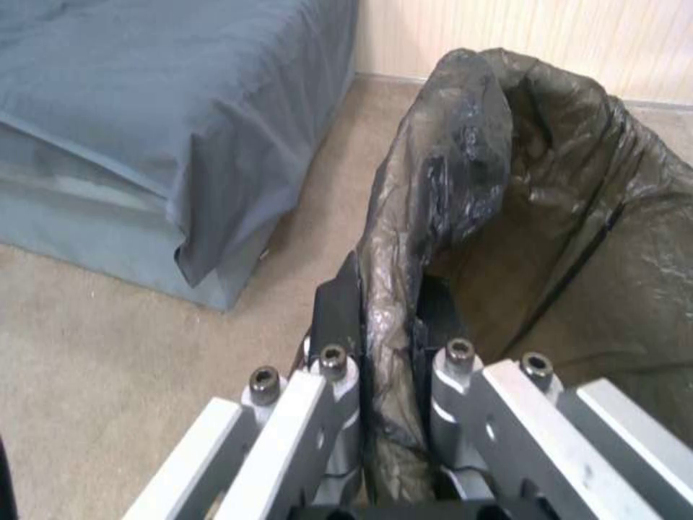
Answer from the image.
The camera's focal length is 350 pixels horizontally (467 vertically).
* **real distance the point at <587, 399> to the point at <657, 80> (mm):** 1185
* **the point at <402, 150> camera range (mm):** 127
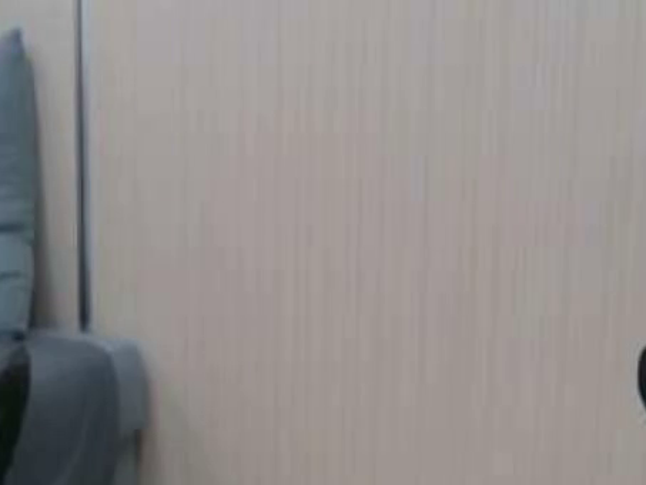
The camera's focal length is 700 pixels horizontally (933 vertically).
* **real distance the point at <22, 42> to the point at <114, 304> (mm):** 365
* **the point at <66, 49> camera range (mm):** 1165
